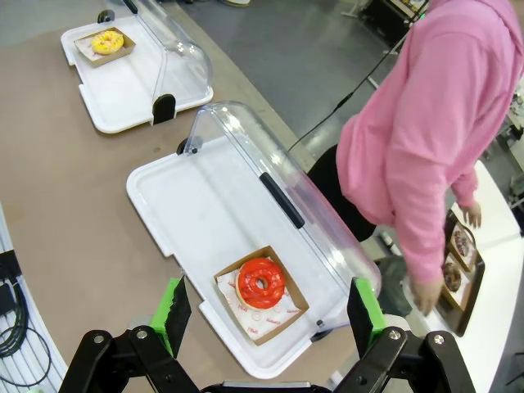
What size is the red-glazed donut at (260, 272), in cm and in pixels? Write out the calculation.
Physical span ≈ 9.1 cm
Edge pixels: (260, 258), (260, 308)
Span in pixels = 308 - 258 = 50 px
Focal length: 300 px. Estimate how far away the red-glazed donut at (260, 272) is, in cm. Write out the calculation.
Distance = focal length * physical span / span in pixels = 300 * 9.1 / 50 = 54.6 cm
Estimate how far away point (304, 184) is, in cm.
45.3
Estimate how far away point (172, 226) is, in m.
0.532
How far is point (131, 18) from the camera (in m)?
0.751
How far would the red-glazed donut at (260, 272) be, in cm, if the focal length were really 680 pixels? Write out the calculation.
Distance = focal length * physical span / span in pixels = 680 * 9.1 / 50 = 123.8 cm
